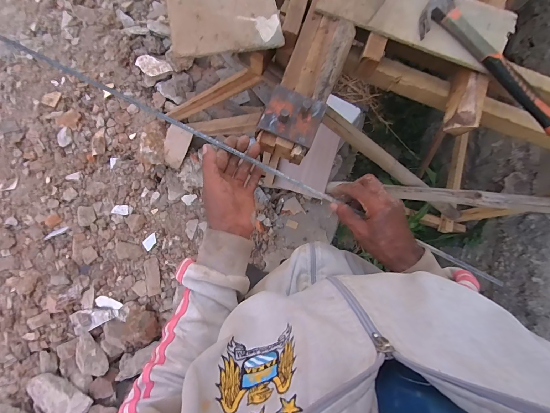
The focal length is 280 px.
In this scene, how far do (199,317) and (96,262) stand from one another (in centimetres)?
129.2

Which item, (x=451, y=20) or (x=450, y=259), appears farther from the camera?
(x=451, y=20)

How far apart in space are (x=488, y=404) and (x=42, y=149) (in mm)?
1943

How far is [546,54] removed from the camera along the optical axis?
138.9 cm

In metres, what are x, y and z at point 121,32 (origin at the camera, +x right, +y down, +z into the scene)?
(-0.884, -0.996, 1.575)

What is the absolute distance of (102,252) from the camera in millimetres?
1354

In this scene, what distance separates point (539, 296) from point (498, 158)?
0.715 meters

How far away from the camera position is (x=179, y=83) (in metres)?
1.427

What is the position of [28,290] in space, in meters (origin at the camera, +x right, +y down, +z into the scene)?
(-1.180, 0.401, 1.318)

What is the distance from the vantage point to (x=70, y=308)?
1.320m

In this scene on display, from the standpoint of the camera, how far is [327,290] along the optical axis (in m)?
0.274

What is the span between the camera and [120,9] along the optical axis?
63.67 inches

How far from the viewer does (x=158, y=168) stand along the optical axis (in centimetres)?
146.0

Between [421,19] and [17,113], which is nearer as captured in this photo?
[421,19]

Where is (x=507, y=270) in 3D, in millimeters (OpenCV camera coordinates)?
(997, 275, 1185)

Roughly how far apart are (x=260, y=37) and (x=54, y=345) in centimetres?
156.8

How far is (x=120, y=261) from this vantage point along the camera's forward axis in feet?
4.435

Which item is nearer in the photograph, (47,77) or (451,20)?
(451,20)

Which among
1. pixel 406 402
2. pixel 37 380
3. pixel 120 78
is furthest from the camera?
pixel 120 78

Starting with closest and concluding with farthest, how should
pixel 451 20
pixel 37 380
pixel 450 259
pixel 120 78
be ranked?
pixel 450 259 < pixel 451 20 < pixel 37 380 < pixel 120 78

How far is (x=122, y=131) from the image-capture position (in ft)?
4.898

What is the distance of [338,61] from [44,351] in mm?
1676

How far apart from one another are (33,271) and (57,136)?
0.702 meters
